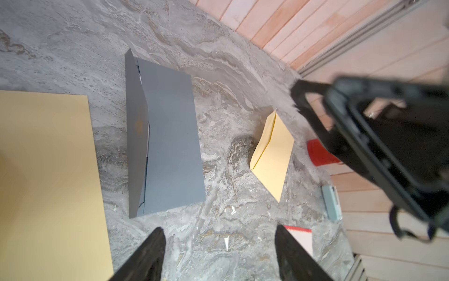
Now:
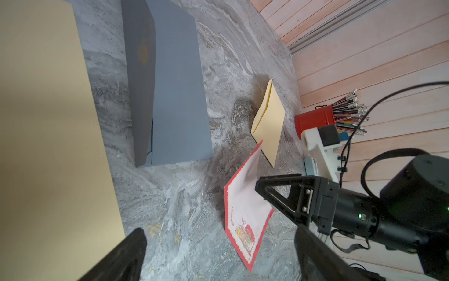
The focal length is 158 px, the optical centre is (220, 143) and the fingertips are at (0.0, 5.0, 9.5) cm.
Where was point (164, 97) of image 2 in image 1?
[158, 152]
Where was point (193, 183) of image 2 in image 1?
[183, 228]
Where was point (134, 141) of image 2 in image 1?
[129, 195]
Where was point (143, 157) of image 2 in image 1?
[135, 209]
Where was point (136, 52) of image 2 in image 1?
[134, 125]
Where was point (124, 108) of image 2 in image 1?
[122, 168]
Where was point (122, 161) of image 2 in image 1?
[117, 214]
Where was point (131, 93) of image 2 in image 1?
[129, 155]
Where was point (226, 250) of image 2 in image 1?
out of view
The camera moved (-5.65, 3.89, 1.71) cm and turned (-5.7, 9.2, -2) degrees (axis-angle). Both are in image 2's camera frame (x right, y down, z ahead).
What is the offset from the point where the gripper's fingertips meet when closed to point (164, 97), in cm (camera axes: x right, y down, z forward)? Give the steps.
In image 1: (158, 152)
Lens distortion: small
Without the rotation = (158, 152) rotated by (5.7, -9.2, 2) degrees = (126, 134)
Disparity in x = 126 - 164 = -38 px
Pixels from centre = 126 - 220 = -94 px
Depth = (focal length * move right - pixels from centre * move ahead) / disparity = (158 * (-5.65) - (-94) * 1.71) / (-38) = (-892.7 - (-160.74)) / (-38) = -731.96 / (-38) = 19.3 cm
Right of the camera: about -6.9 cm
Down from the camera: about -5.2 cm
Offset = (right, down, depth) - fingertips = (-6.9, -5.2, 19.3) - (0.0, 5.0, 9.5) = (-6.9, -10.2, 9.8) cm
Is that point where the fingertips would close? no
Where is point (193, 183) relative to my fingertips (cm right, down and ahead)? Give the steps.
In image 1: (183, 228)
Lens distortion: small
Without the rotation = (183, 228) rotated by (5.7, -9.2, 2) degrees = (155, 211)
Disparity in x = 155 - 193 = -38 px
Pixels from centre = 155 - 220 = -65 px
Depth = (focal length * move right - pixels from centre * move ahead) / disparity = (158 * (-5.65) - (-65) * 1.71) / (-38) = (-892.7 - (-111.15)) / (-38) = -781.55 / (-38) = 20.6 cm
Right of the camera: about -3.6 cm
Down from the camera: about 4.9 cm
Offset = (right, down, depth) - fingertips = (-3.6, 4.9, 20.6) - (0.0, 5.0, 9.5) = (-3.6, -0.1, 11.1) cm
Is that point where the fingertips would close? no
